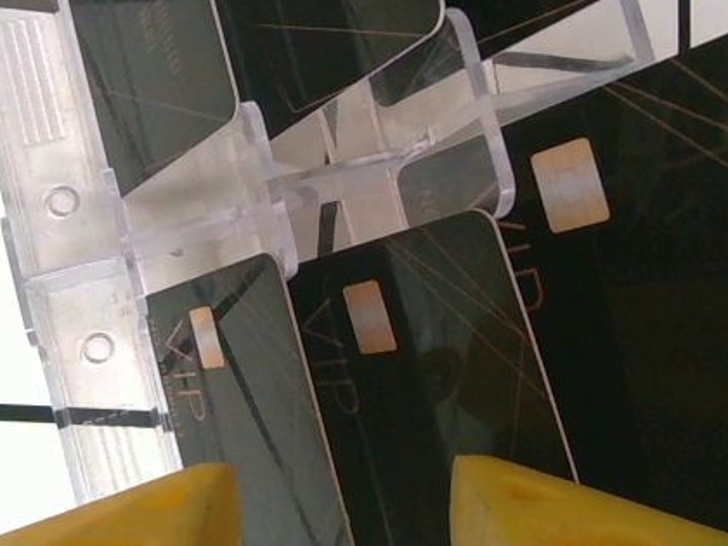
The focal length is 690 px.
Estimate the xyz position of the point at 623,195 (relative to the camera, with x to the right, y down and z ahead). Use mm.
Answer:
(31, -9, 82)

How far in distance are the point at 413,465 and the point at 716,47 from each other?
0.211 feet

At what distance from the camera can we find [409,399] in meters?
0.096

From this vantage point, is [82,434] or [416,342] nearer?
[416,342]

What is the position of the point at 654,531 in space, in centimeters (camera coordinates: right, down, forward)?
(2.9, 2.6, 7.1)

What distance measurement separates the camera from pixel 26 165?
0.526ft

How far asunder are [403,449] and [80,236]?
10.4cm

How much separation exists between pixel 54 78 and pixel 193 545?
0.133 metres

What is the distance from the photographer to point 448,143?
0.090 m

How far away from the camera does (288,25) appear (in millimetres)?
101

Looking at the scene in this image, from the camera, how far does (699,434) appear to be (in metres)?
0.083

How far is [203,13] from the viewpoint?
0.334 feet

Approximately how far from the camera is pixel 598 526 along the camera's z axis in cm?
7.2

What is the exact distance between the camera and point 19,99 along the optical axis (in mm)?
161

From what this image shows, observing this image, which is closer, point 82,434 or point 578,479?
point 578,479

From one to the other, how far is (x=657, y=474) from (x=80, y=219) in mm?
135

